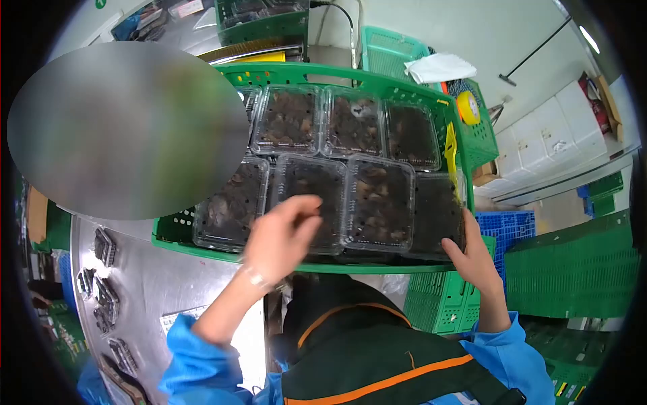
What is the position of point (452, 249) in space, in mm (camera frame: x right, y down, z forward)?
(191, 77, 279)

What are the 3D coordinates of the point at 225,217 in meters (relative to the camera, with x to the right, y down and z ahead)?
(-0.183, 0.029, 0.323)

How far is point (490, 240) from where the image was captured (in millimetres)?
1016

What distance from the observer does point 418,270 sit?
0.966 ft

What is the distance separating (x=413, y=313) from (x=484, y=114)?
4.021 ft

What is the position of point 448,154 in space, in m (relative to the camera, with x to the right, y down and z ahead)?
(0.279, -0.108, 0.429)

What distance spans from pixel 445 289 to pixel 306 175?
1.021m

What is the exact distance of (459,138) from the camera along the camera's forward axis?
384 millimetres

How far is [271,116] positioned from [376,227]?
11.55 inches

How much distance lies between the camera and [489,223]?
140.7 centimetres

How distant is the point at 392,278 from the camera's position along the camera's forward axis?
1.334 metres

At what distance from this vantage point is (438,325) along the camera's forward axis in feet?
2.892

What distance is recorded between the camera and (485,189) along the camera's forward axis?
136.6 centimetres

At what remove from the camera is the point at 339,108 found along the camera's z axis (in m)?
0.389

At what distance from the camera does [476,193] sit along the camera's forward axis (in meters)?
1.455
